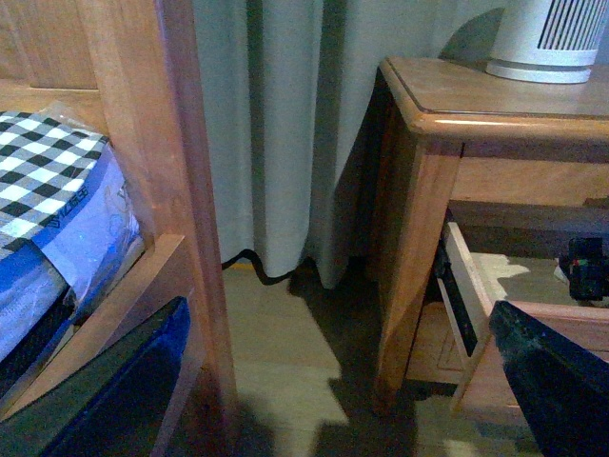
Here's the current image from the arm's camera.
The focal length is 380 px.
(1) Where along the depth axis is the wooden bed frame post at pixel column 157, row 163, counting from the camera? Reply in plain English.
Solution: Close to 30.6 cm.
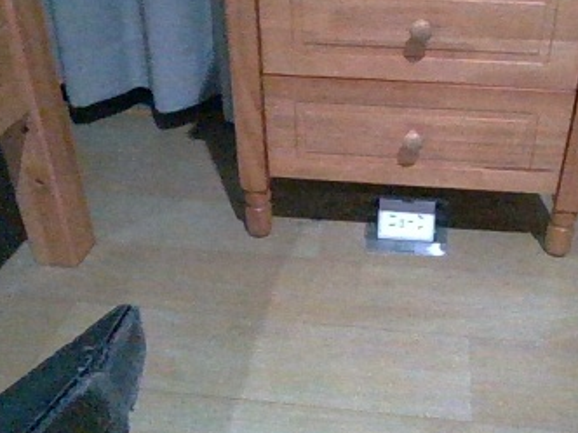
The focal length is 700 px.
(2) Where along the depth axis is the point at column 98, row 18, counting from the camera? Reply in plain English.
Solution: Close to 117.5 cm.
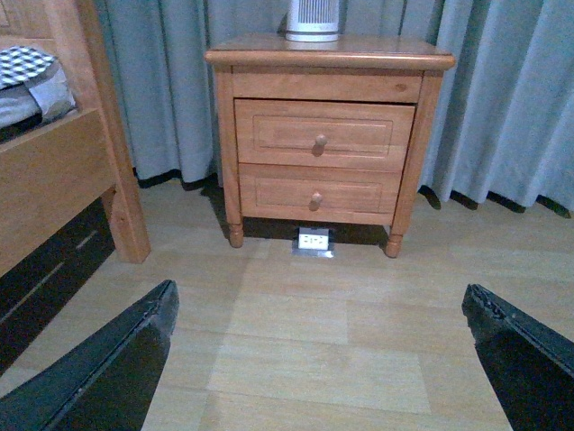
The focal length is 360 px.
(3) Where along the depth axis is the floor socket plate at pixel column 314, row 241, counting from the camera? Reply in plain English.
Solution: Close to 97.2 cm.
